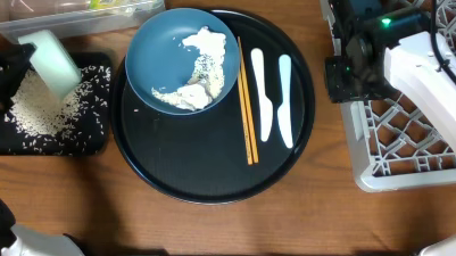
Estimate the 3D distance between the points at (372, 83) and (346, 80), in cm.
4.4
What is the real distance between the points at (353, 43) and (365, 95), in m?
0.159
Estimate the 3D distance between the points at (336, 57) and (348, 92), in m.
0.056
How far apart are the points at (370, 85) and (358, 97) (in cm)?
4.6
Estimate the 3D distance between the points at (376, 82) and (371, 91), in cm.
4.5
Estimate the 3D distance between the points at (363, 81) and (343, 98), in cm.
6.4
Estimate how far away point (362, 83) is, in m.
0.714
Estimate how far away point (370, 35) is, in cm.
59.5
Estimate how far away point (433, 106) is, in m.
0.521
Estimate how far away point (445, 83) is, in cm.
51.5
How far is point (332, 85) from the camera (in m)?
0.758
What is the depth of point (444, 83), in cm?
51.5
